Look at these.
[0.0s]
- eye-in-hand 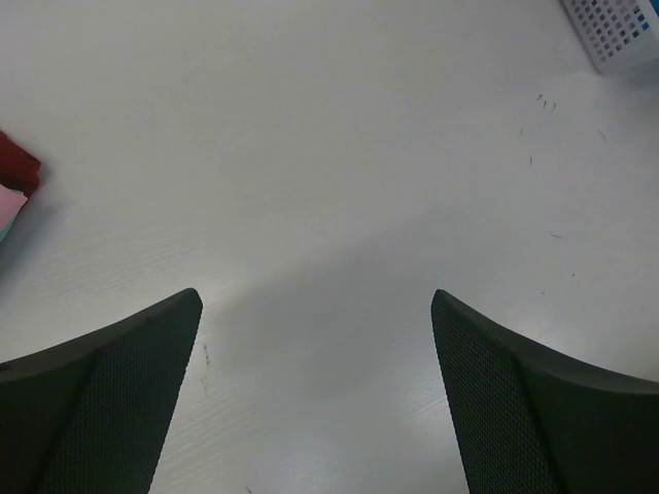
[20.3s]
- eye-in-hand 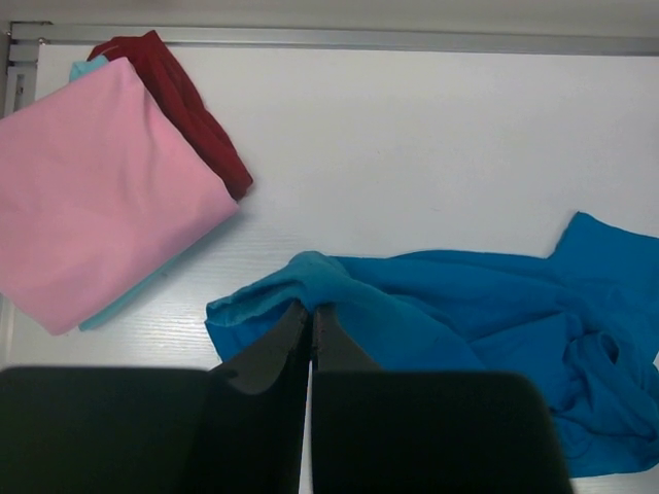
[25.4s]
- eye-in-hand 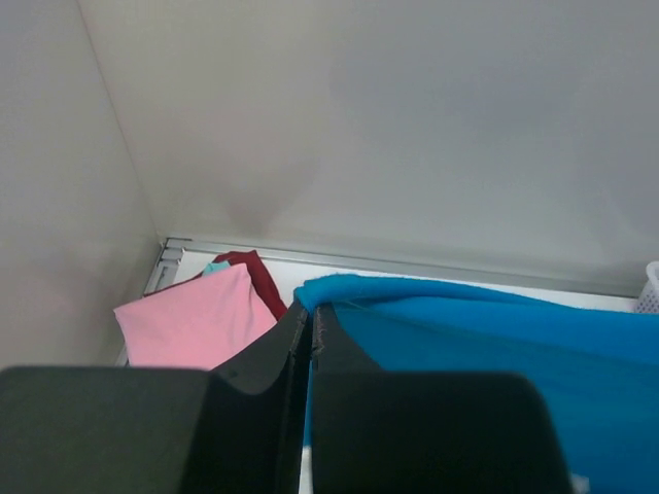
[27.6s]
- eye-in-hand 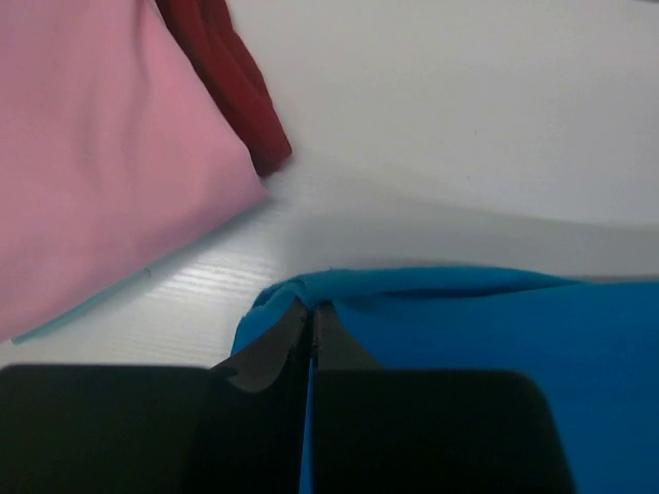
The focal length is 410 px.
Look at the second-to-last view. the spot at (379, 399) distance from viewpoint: 3.2 cm
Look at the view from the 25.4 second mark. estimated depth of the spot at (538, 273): 84.3 cm
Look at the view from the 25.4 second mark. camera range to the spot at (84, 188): 52.8 cm
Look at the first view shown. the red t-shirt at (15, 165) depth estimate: 34.1 cm
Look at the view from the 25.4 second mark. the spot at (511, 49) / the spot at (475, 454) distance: 57.0 cm
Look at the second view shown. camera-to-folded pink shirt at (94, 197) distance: 36.4 cm
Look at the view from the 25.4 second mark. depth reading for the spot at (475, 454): 3.0 cm
